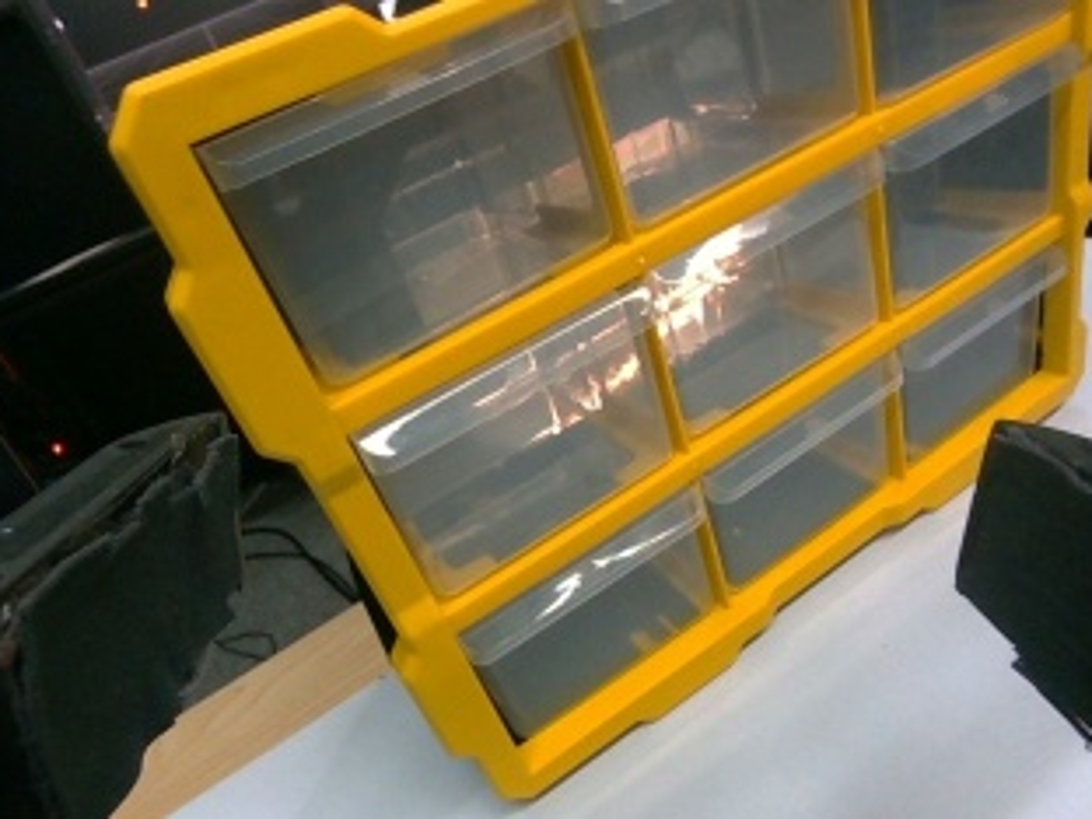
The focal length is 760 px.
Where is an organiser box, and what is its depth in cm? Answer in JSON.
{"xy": [407, 190], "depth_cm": 23.3}
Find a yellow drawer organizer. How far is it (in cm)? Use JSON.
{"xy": [624, 292], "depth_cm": 27.2}
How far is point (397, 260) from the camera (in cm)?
23.9
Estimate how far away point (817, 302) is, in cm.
32.7
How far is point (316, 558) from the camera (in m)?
1.547
